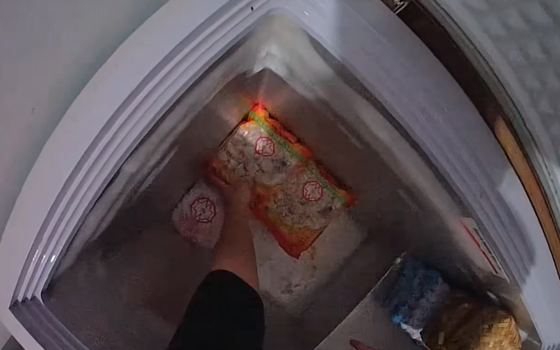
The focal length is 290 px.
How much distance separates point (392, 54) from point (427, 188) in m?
0.178

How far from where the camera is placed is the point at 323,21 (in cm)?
24.1

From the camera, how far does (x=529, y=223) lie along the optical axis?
244mm

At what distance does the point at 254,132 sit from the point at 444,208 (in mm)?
453

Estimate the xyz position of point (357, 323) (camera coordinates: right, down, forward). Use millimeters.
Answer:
(212, 407, 690)

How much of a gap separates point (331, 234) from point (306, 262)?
12.5 cm

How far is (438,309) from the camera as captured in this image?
0.511 m

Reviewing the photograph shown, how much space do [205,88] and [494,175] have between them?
0.322m

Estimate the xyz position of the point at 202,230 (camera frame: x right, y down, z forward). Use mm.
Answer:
(-225, 158, 797)

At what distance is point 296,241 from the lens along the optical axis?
699 mm

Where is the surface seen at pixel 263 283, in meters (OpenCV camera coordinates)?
(-0.059, 0.375, 0.941)

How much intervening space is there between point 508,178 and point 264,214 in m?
0.555

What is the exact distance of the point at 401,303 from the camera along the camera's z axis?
61.5 cm

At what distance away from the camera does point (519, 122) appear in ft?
0.596

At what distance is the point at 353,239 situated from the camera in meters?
0.913

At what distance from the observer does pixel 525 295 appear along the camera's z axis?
282 millimetres

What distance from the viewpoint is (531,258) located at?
25.7 cm
